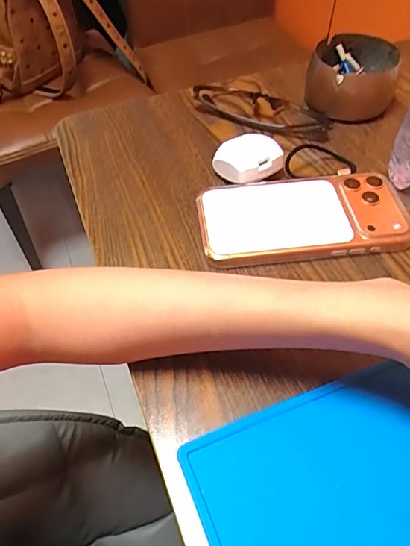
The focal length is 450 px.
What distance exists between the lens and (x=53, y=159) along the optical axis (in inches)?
39.51

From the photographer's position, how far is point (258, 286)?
0.255 metres

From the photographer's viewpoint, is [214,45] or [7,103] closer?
[7,103]

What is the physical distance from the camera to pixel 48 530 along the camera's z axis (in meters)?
0.463

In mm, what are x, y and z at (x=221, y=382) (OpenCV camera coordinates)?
(10, 70, 291)

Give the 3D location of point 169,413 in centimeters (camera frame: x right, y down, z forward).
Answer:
(-2.2, 8.7, 28.0)

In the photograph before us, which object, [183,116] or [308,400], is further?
[183,116]

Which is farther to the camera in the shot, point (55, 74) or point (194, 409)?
point (55, 74)

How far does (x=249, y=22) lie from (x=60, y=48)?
2.138ft

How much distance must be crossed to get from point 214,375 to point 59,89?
1.047 meters

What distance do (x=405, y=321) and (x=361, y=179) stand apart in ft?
0.648

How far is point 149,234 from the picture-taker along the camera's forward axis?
0.371m

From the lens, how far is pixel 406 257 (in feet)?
1.170

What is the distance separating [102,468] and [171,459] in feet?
0.833

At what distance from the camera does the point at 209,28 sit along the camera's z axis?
130.4 centimetres

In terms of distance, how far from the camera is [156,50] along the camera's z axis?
120.8cm

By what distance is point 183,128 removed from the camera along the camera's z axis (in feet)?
1.501

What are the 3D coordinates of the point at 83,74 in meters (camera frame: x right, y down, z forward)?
(-0.294, -0.478, 1.091)

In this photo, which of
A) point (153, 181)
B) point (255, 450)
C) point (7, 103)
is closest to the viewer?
point (255, 450)

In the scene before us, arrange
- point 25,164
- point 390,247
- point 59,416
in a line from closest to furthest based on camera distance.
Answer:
point 390,247 < point 59,416 < point 25,164

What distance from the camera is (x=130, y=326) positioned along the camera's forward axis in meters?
0.259

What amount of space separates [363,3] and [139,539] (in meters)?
1.229

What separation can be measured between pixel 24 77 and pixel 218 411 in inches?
40.28
